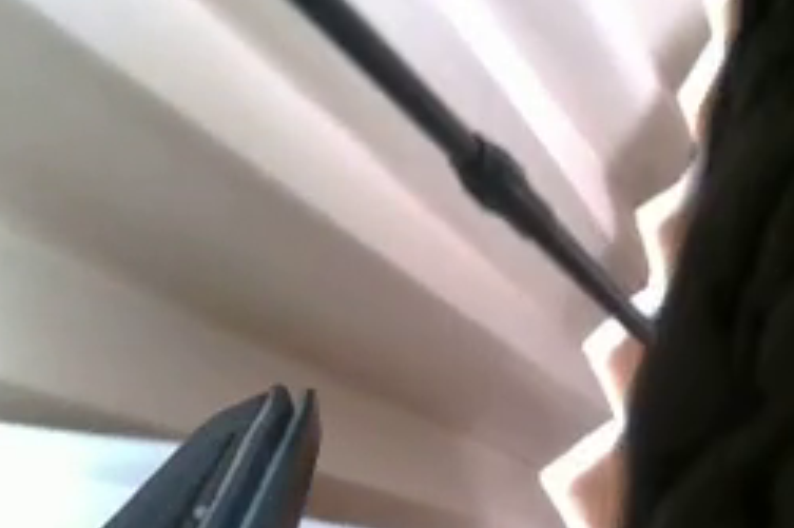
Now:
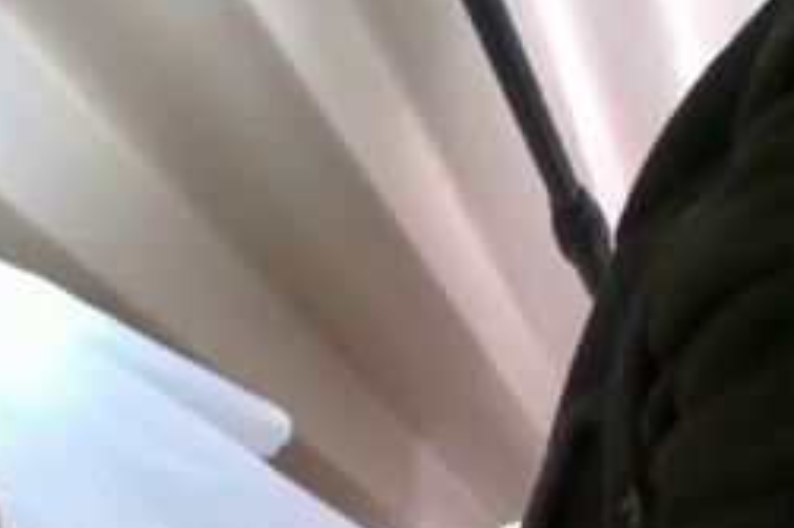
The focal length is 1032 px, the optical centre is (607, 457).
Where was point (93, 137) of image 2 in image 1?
out of view
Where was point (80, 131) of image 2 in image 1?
out of view
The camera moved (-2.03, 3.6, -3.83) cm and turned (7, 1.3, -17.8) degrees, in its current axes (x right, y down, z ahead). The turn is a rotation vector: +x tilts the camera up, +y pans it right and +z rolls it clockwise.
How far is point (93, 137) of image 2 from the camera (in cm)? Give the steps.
Match in image 1: out of view, so can't triangulate
Depth ≈ 64.7 cm
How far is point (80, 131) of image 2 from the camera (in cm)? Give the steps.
Match in image 1: out of view, so can't triangulate
Depth ≈ 63.9 cm
